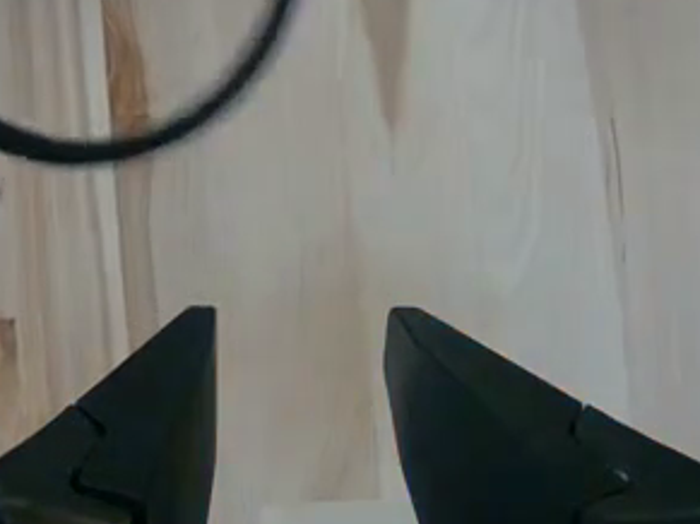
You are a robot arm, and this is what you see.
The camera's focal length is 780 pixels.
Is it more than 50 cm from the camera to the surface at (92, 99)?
No.
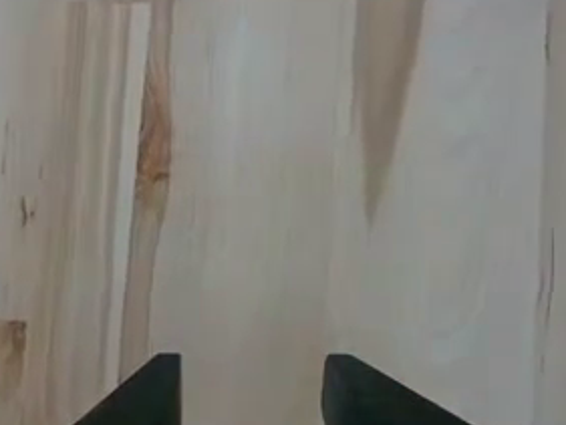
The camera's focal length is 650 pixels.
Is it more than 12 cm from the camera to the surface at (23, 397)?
Yes.
